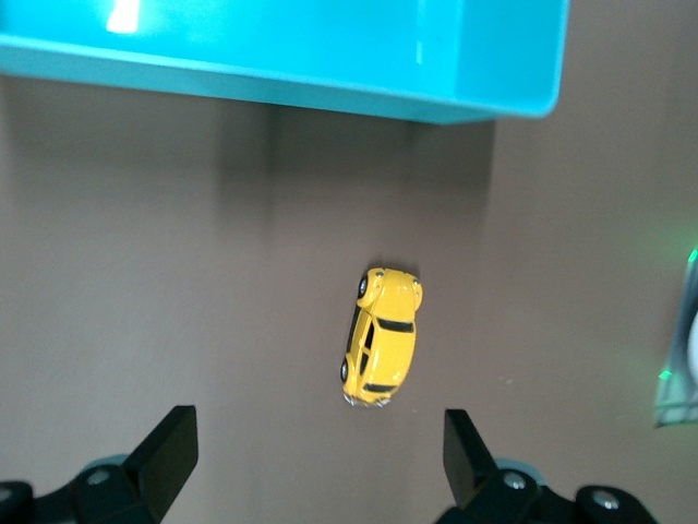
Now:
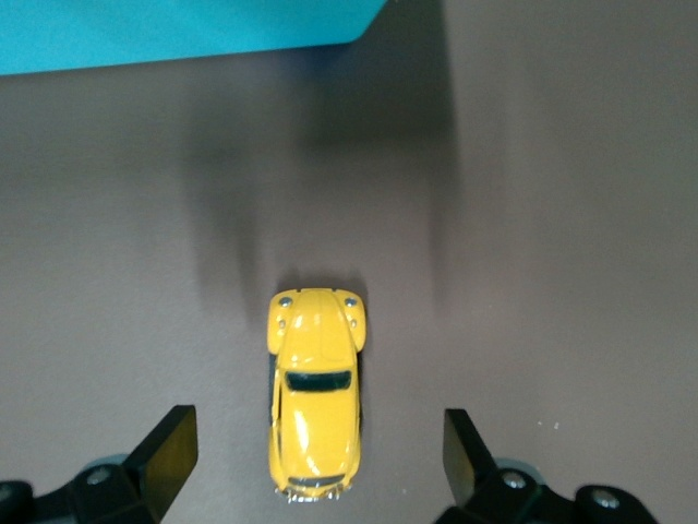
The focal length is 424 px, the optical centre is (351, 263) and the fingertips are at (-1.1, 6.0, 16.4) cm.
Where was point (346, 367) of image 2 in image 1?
[410, 320]
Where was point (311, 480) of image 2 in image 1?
[377, 387]
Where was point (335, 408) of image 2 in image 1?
[402, 343]
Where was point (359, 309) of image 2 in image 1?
[420, 286]
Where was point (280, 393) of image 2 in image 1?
[371, 329]
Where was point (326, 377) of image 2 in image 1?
[399, 323]
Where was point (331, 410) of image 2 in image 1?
[399, 344]
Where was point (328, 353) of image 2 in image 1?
[402, 310]
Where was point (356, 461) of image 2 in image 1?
[402, 379]
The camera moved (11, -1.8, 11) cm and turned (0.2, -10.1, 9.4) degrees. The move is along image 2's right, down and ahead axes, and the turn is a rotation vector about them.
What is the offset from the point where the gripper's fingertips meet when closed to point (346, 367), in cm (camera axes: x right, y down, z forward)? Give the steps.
In image 1: (410, 320)
Lens distortion: small
Without the rotation = (410, 320) rotated by (-0.2, 10.1, -9.4) degrees = (498, 307)
Shift in x = 498 − 346 = 152 px
Pixels from centre = 498 − 351 = 147 px
Depth = (focal length × move right − pixels from centre × move ahead) ÷ shift = (424 × 11 − 147 × 11) ÷ 152 = (4664 − 1617) ÷ 152 = 3047 ÷ 152 = 20.0 cm
Right of the camera = (x − centre x) × depth ÷ focal length = (346 − 351) × 20.0 ÷ 424 = -0.2 cm
Down from the camera = (y − centre y) × depth ÷ focal length = (367 − 263) × 20.0 ÷ 424 = 4.9 cm
From the fingertips = (right, down, depth) − fingertips = (-0.2, 4.9, 20.0) − (-1.1, 6.0, 16.4) = (0.9, -1.1, 3.6) cm
Would the fingertips close on that exact spot? no
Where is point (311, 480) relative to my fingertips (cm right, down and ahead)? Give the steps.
In image 1: (377, 387)
Lens distortion: small
Without the rotation = (377, 387) rotated by (-0.2, 10.1, -9.4) degrees = (474, 380)
Shift in x = 474 − 311 = 163 px
Pixels from centre = 474 − 351 = 123 px
Depth = (focal length × move right − pixels from centre × move ahead) ÷ shift = (424 × 11 − 123 × 11) ÷ 163 = (4664 − 1353) ÷ 163 = 3311 ÷ 163 = 20.3 cm
Right of the camera = (x − centre x) × depth ÷ focal length = (311 − 351) × 20.3 ÷ 424 = -1.9 cm
Down from the camera = (y − centre y) × depth ÷ focal length = (480 − 263) × 20.3 ÷ 424 = 10.4 cm
From the fingertips = (right, down, depth) − fingertips = (-1.9, 10.4, 20.3) − (-1.1, 6.0, 16.4) = (-0.8, 4.4, 3.9) cm
Would the fingertips close on that exact spot? no
